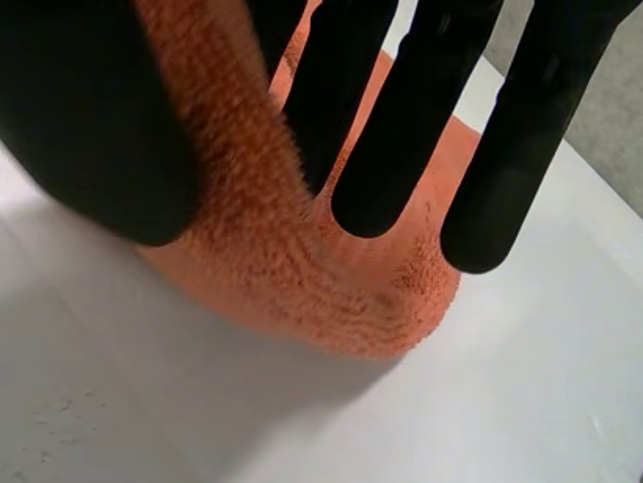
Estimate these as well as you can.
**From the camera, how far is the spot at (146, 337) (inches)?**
The depth of the spot at (146, 337) is 6.2 in.

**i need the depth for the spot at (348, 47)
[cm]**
From where the picture was taken, the spot at (348, 47) is about 13.6 cm away.

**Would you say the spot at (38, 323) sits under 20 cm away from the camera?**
Yes

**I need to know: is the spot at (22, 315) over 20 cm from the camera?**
No

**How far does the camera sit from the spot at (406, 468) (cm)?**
Measured from the camera, the spot at (406, 468) is 18.9 cm away.

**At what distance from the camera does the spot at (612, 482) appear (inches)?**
Seen from the camera, the spot at (612, 482) lies at a depth of 10.1 in.

